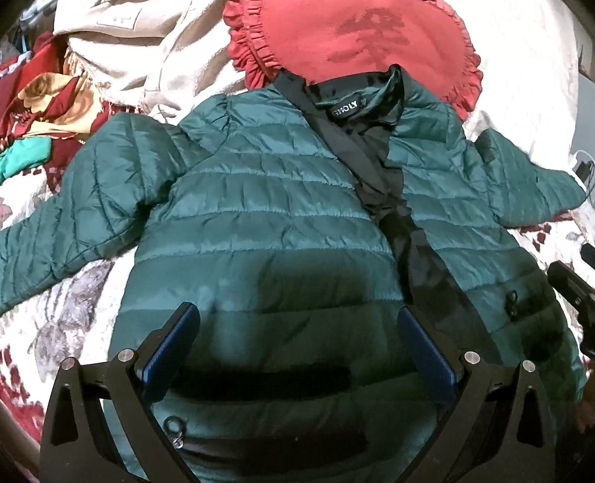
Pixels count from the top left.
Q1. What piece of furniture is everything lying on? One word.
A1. Bed

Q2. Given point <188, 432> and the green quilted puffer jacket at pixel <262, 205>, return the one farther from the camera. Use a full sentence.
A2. Of point <188, 432> and the green quilted puffer jacket at pixel <262, 205>, the one sitting further away is the green quilted puffer jacket at pixel <262, 205>.

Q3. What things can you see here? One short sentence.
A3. A green puffer jacket, a red ruffled cushion, some piled-up fabrics and a patterned bedspread.

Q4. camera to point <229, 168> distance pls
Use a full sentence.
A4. Relative to the camera, point <229, 168> sits at a depth of 227 mm.

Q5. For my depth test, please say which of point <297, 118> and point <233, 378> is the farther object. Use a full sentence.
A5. Between point <233, 378> and point <297, 118>, the one that lies farther from the camera is point <297, 118>.

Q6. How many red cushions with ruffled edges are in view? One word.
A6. One

